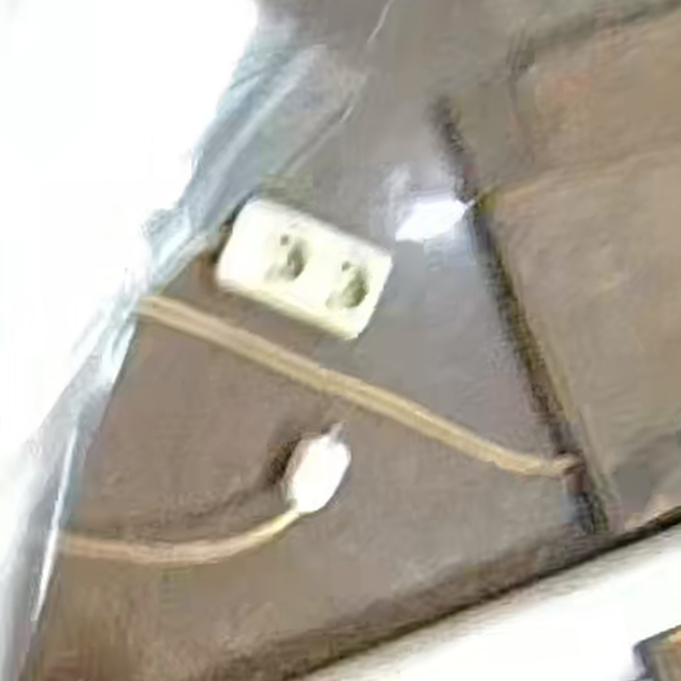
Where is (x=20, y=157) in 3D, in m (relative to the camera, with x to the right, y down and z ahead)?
(-0.201, -0.115, 0.670)

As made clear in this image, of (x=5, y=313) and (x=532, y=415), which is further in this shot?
(x=532, y=415)

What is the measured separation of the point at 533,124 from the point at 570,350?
0.500 ft

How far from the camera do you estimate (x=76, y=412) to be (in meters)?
0.69

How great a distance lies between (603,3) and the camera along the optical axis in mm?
741

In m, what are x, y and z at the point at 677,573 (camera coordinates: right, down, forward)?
(0.227, 0.158, 0.749)

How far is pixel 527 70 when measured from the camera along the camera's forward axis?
74.1 cm

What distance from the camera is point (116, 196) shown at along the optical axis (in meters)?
0.69

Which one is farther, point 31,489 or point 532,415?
point 532,415

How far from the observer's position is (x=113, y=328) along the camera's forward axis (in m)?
0.69

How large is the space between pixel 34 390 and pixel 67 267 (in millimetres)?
81

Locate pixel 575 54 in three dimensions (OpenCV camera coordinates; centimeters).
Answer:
(15.6, -19.1, 73.8)

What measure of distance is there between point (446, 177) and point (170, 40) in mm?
204

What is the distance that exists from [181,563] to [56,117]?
0.30m

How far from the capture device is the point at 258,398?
0.72m

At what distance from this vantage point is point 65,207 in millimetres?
679

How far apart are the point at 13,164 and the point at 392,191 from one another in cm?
25.0

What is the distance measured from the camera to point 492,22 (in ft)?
2.45

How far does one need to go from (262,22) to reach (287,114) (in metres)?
0.06

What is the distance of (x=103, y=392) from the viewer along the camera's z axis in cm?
69.6
